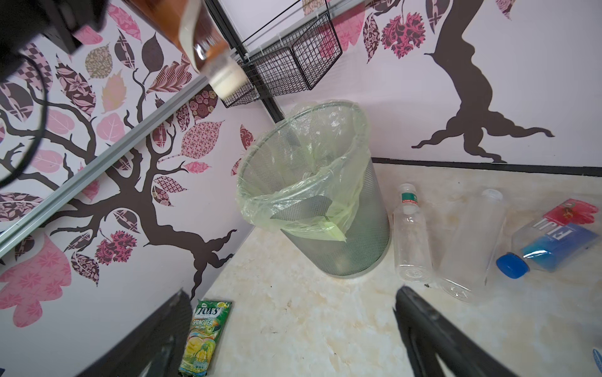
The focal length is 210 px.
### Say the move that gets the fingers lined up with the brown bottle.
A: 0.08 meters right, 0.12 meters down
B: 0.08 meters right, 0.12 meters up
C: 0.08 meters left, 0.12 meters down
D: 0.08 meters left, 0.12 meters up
D

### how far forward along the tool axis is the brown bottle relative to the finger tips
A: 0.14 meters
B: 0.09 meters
A

